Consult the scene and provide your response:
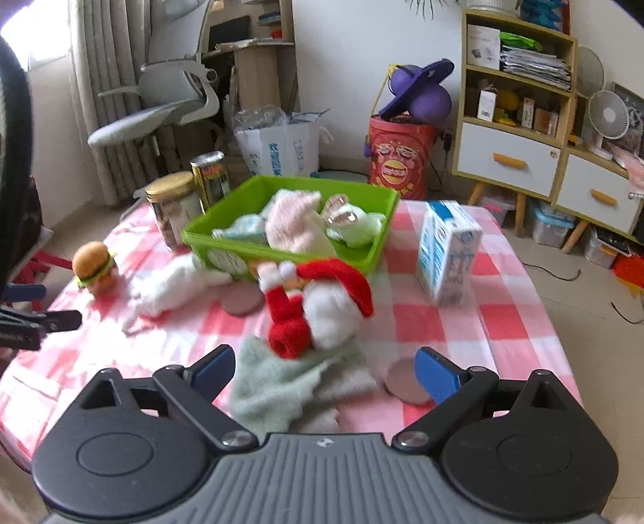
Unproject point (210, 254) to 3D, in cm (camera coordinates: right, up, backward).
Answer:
(-14.6, 3.2, -36.6)

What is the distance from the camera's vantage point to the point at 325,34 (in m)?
1.031

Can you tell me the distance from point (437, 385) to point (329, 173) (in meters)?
1.433

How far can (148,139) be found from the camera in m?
1.177

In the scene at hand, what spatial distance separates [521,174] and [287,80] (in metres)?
1.202

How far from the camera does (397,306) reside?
1.111 ft

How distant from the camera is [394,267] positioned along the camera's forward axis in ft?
1.291

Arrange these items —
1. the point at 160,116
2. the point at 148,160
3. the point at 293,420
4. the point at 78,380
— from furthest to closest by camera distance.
the point at 148,160 → the point at 160,116 → the point at 78,380 → the point at 293,420

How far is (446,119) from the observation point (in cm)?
100.6

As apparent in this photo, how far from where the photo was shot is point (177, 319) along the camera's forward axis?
0.336 metres

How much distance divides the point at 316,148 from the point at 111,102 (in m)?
1.171

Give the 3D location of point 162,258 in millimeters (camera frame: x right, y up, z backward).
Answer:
(-264, 34, -438)

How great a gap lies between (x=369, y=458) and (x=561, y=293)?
3.413ft

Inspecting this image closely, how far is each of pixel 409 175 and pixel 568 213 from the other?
660mm

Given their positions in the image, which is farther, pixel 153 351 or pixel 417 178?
pixel 417 178

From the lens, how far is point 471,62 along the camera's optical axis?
69.0 cm

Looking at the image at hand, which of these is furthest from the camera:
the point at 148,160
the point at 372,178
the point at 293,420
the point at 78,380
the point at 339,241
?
the point at 148,160

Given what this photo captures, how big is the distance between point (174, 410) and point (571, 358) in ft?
2.888

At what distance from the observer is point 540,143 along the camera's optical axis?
2.365 ft

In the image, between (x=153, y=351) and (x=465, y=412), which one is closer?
(x=465, y=412)

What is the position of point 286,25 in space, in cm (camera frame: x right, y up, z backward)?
(-18.4, 122.9, -105.2)

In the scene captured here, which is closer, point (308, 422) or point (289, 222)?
point (308, 422)

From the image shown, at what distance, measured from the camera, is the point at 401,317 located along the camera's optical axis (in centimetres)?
32.5
